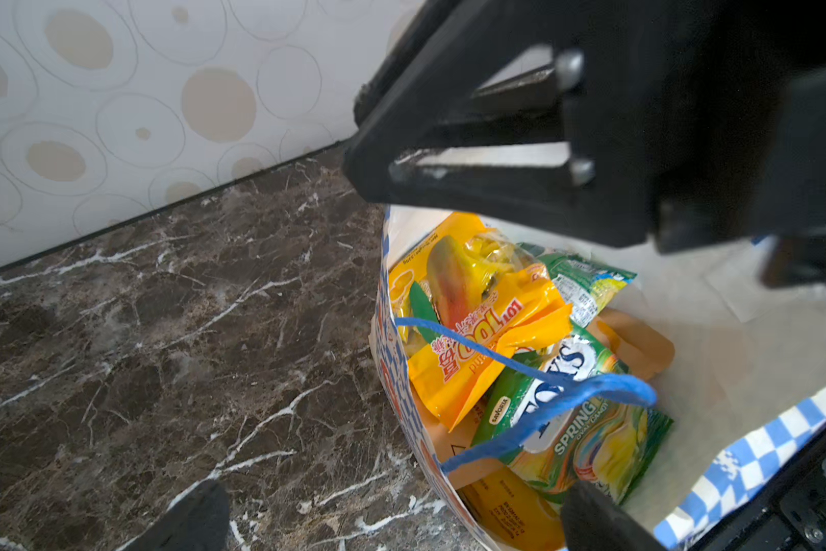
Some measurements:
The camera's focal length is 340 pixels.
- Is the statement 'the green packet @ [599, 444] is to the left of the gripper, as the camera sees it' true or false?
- False
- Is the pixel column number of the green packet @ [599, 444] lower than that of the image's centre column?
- No
